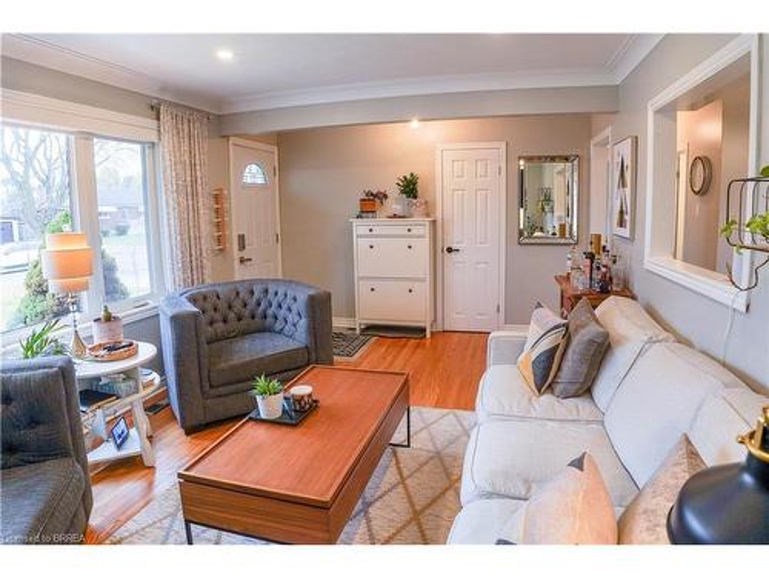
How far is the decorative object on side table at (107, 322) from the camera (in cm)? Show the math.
Opposite edges: (106, 305), (106, 343)
True size ≈ 22.6 cm
Apparent size = 343 − 305 = 38 px
Focal length ≈ 510 px
Distance from the camera = focal length × true size ÷ apparent size = 510 × 22.6 ÷ 38 = 303.3 cm
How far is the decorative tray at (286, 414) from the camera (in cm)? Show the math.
Opposite edges: (247, 416), (313, 412)
True size ≈ 30.9 cm
Apparent size = √((313 − 247)² + (416 − 412)²) = 66 px
Distance from the camera = focal length × true size ÷ apparent size = 510 × 30.9 ÷ 66 = 238.8 cm
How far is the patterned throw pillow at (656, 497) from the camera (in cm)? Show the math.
Opposite edges: (686, 436), (634, 544)
True size ≈ 27.6 cm
Apparent size = √((686 − 634)² + (544 − 436)²) = 120 px
Distance from the camera = focal length × true size ÷ apparent size = 510 × 27.6 ÷ 120 = 117.3 cm
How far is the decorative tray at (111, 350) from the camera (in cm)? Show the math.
Opposite edges: (85, 355), (138, 348)
True size ≈ 30.3 cm
Apparent size = √((138 − 85)² + (355 − 348)²) = 53 px
Distance from the camera = focal length × true size ÷ apparent size = 510 × 30.3 ÷ 53 = 291.6 cm
